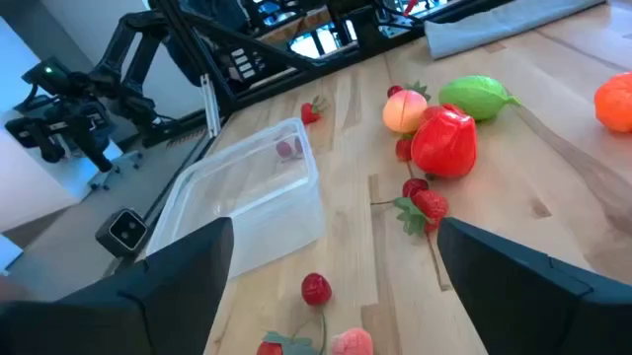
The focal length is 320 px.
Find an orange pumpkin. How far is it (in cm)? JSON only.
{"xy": [613, 95], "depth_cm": 25.0}
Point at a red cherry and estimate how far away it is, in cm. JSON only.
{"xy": [314, 286], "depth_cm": 24.2}
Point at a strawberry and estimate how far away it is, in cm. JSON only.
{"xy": [431, 202], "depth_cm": 25.0}
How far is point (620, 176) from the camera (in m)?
0.230
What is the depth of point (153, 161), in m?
0.792
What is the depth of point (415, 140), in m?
0.301
